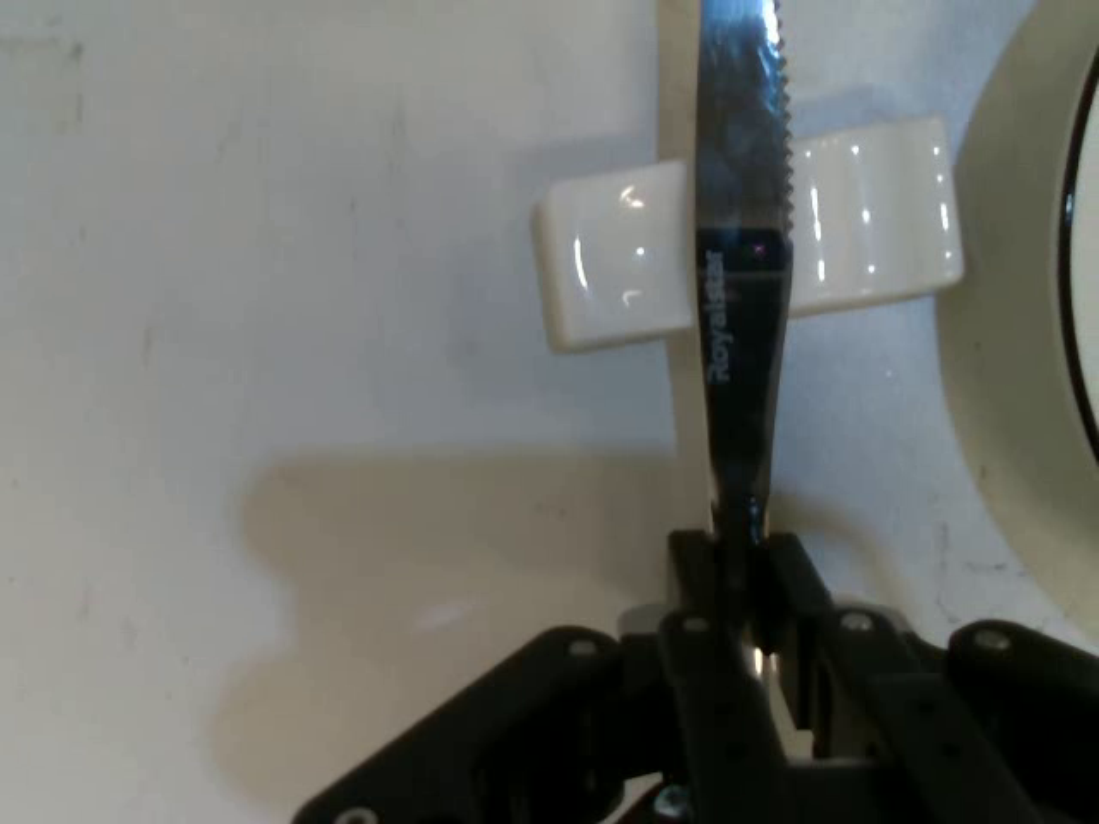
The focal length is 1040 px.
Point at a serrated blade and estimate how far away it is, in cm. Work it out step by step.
Pixel: (742, 163)
Endpoints: (698, 269), (790, 269)
Size in the image = 790 - 698 = 92 px
Physical size ≈ 1.5 cm
Distance = focal length · physical size / size in the image = 1040 · 1.5 / 92 = 17.0 cm
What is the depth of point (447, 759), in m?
0.11
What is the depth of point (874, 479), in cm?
20.8
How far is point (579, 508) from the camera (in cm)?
21.3
